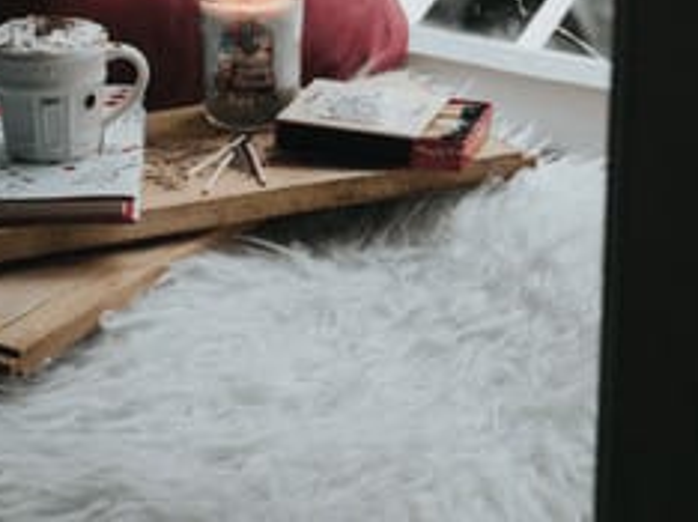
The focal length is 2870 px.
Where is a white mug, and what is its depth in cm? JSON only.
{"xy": [58, 85], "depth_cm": 186.1}
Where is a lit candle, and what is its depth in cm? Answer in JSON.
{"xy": [249, 34], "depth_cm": 200.9}
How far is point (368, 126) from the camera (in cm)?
191.9
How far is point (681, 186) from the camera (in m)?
1.197
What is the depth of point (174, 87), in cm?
210.7
